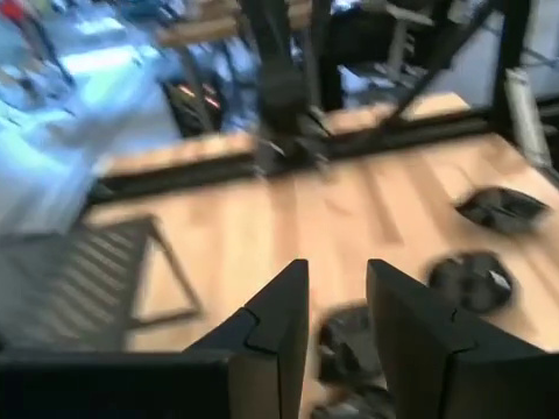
Relative to the camera, pixel column 76, row 41 is deeper than pixel column 374, row 38 by 2202 mm.
The depth of pixel column 7, row 140 exceeds that of pixel column 476, row 215 by 3046 mm.
Measured from the camera, pixel column 245, row 249 is 532 mm away.
From the lens, pixel column 497, row 212 is about 456 mm away.
Looking through the camera, pixel column 19, row 295 is about 316 mm away.
In the real scene, pixel column 76, row 41 and pixel column 497, row 212 are separated by 4860 mm, point to point.
From pixel column 7, row 140 to pixel column 476, row 215 it is 4098 mm.
